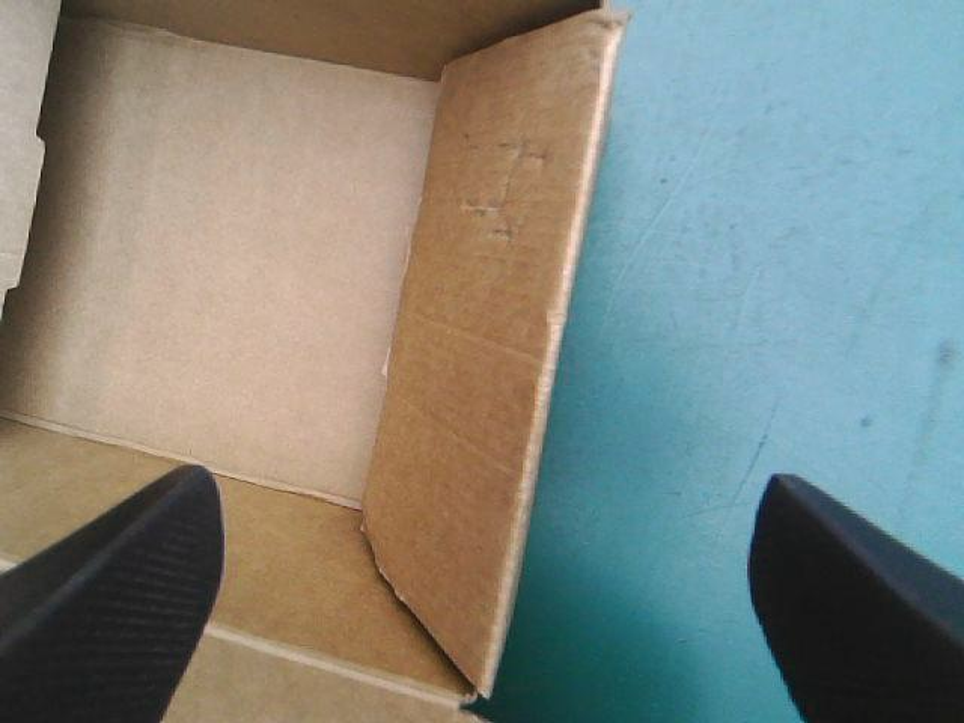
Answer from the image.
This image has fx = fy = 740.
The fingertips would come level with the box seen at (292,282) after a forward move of 186 mm.
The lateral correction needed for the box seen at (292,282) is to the left.
